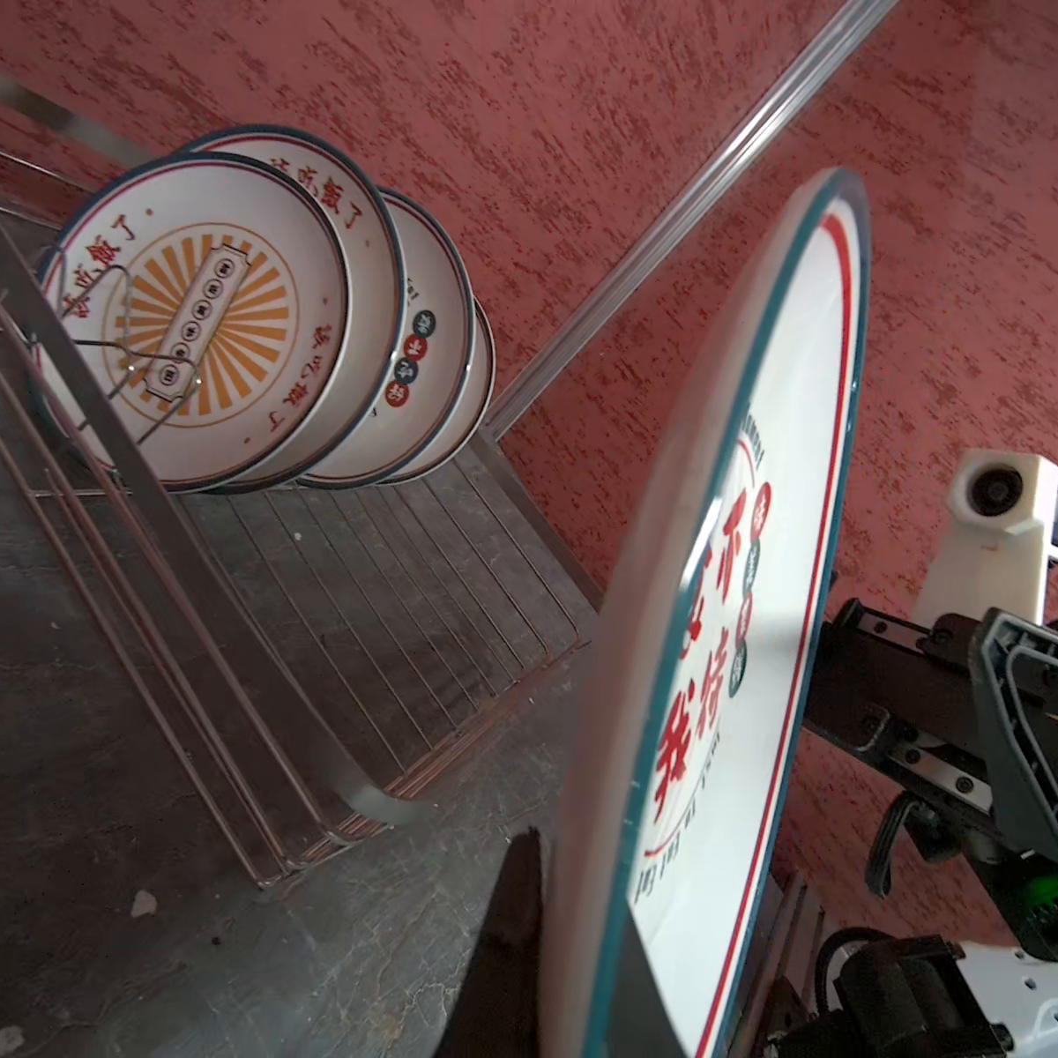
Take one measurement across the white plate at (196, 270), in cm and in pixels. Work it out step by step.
Physical span ≈ 17.2 cm
Edge pixels: (132, 171), (292, 433)
Apparent span = √((292 - 132)² + (433 - 171)²) = 307 px
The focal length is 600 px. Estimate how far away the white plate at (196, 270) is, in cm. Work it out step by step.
Depth = focal length × physical span / apparent span = 600 × 17.2 / 307 = 33.6 cm
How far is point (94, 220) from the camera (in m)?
0.33
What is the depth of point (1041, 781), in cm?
18.7
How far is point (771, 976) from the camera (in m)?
0.52
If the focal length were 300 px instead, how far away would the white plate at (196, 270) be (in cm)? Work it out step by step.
Depth = focal length × physical span / apparent span = 300 × 17.2 / 307 = 16.8 cm
